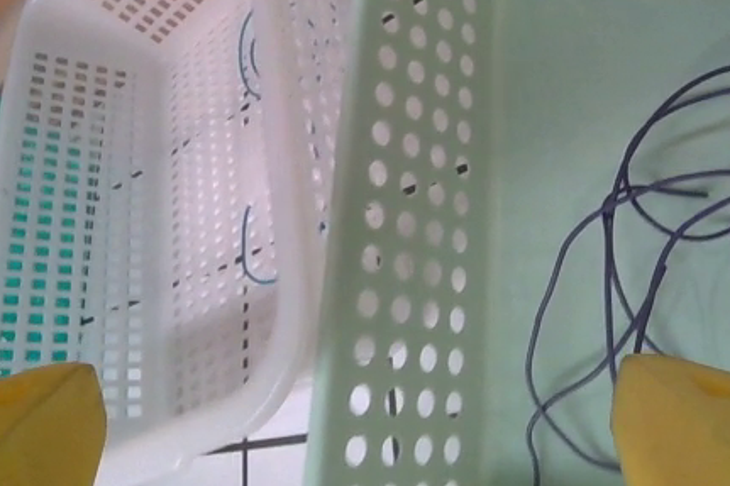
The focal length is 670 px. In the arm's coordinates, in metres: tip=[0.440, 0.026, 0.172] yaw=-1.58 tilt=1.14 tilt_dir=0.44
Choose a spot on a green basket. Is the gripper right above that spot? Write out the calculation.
Green basket: pixel (393, 158)
Where the gripper would land: (727, 447)
Gap right in the image ≈ -0.066 m
Gap up in the image ≈ 0.095 m
Image right, in the arm's axes = (cos(yaw), sin(yaw)) = (cos(-1.58), sin(-1.58)) = (-0.009, -1.000)
Image up, in the arm's axes = (-sin(yaw), cos(yaw)) = (1.000, -0.009)
Move = gap right * image right + gap up * image up = -0.066 * (-0.009, -1.000) + 0.095 * (1.000, -0.009) = (0.096, 0.065) m
New position = tip + move = (0.440, 0.026) + (0.096, 0.065) = (0.536, 0.091) m
Distance to move = sqrt(0.096^2 + 0.065^2) = 0.116 m
Lined up (within 0.02 m)? 0.116 >= 0.02, so no
